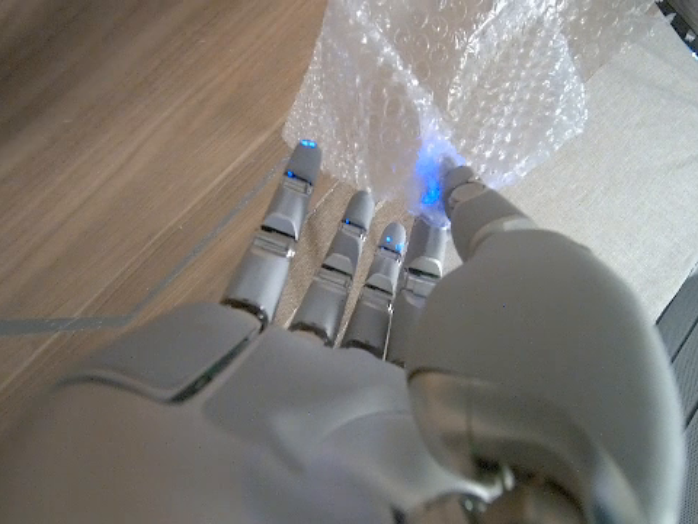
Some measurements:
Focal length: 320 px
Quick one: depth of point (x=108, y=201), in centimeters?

29.9 centimeters

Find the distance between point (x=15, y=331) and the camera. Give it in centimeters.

32.4 centimeters

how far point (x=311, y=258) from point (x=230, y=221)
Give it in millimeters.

273 millimeters

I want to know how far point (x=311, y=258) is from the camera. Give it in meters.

0.752 meters

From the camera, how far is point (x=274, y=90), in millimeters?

360 millimeters

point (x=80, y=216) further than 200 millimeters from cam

yes

